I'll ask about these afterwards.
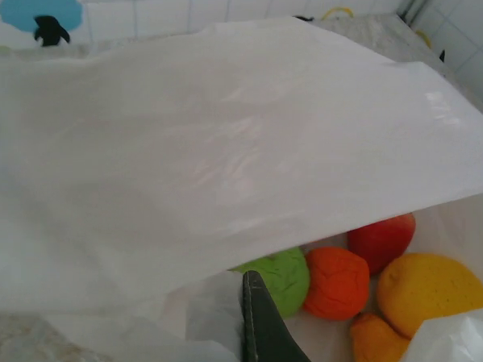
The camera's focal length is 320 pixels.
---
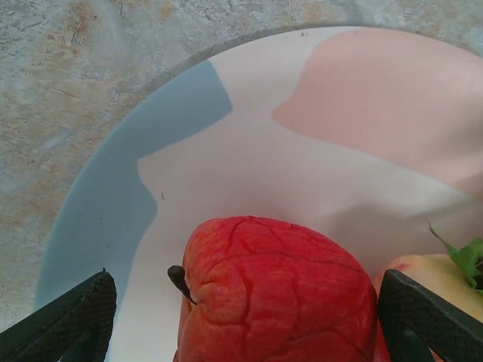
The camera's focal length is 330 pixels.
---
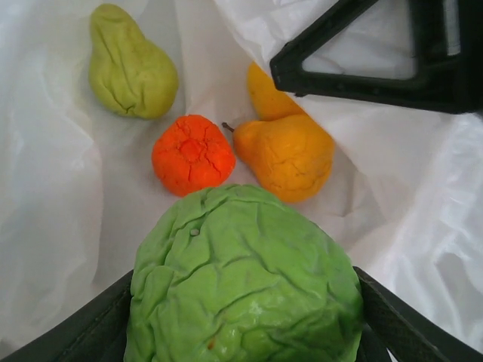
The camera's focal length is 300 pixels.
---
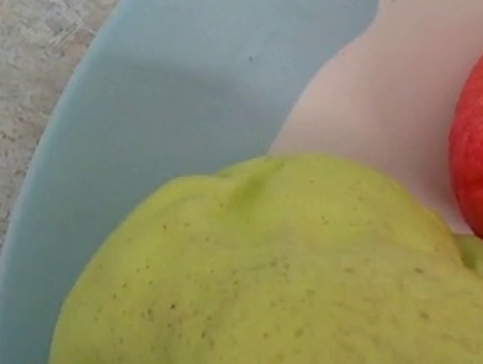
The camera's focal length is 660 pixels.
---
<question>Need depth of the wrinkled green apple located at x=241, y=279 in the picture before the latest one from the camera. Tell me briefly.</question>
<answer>2.5 in from the camera.</answer>
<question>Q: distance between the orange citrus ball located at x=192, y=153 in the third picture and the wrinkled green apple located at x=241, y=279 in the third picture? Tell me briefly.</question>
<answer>About 6.1 in apart.</answer>
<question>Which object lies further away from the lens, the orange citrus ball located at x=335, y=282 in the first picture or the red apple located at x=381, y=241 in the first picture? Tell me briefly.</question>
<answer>The red apple is farther.</answer>
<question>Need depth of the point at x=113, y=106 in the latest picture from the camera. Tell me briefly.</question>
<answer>That's 4.4 in.</answer>
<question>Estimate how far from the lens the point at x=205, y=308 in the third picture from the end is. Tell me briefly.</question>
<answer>Approximately 3.2 in.</answer>
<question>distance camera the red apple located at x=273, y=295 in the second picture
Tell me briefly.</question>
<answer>Looks like 3.2 in.</answer>
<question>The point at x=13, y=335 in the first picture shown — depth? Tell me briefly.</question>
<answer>Its depth is about 9.2 in.</answer>
